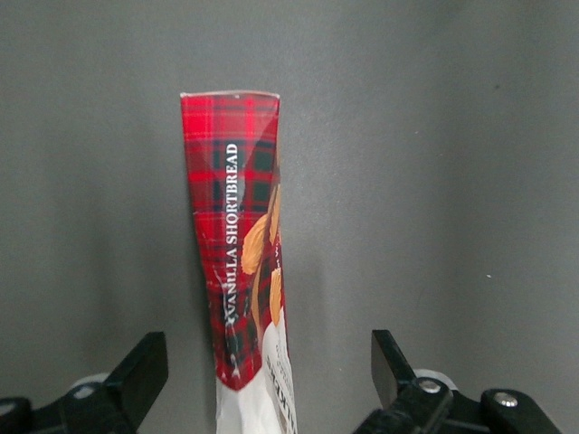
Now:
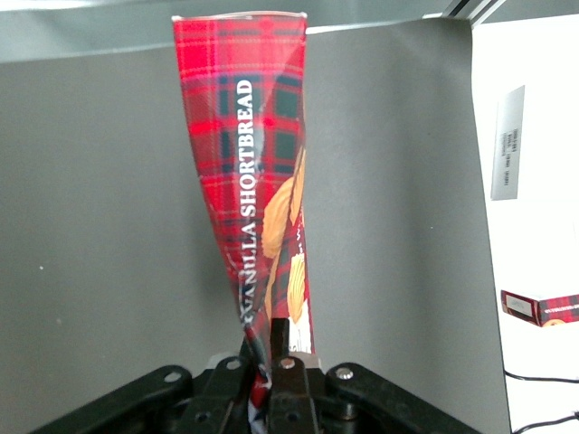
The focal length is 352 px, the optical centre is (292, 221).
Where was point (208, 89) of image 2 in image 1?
moved
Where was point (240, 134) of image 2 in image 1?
moved
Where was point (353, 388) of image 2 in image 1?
on the gripper
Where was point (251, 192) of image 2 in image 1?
moved
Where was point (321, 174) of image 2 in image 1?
hidden
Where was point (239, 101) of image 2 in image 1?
moved
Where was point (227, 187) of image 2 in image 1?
moved
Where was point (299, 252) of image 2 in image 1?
moved
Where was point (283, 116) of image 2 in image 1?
moved
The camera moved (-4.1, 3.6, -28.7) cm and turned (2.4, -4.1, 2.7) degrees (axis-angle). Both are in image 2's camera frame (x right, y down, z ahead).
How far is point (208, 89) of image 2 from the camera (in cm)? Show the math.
In image 1: it moved, so can't triangulate
Depth ~ 10.0 cm
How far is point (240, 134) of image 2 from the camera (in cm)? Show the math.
In image 1: it moved, so can't triangulate
Depth ~ 10.2 cm
